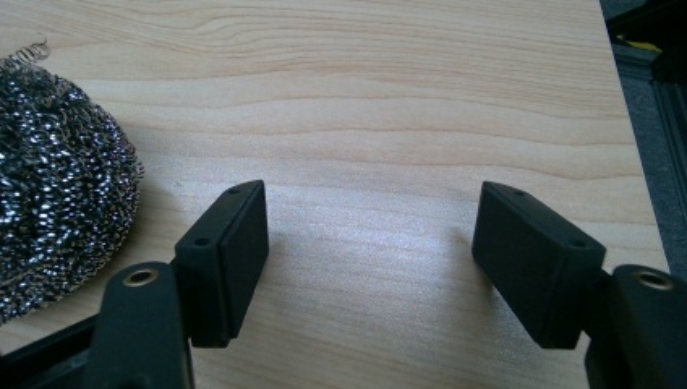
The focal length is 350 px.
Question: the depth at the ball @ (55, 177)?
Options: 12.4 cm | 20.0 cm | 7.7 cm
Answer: 7.7 cm

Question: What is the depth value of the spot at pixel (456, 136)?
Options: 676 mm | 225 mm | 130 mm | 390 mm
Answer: 130 mm

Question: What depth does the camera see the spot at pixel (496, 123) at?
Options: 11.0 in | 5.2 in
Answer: 5.2 in

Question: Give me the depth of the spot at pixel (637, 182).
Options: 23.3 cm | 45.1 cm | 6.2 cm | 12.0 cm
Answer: 12.0 cm

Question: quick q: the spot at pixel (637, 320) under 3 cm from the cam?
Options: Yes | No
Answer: No

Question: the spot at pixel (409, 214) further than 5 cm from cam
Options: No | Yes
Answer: Yes

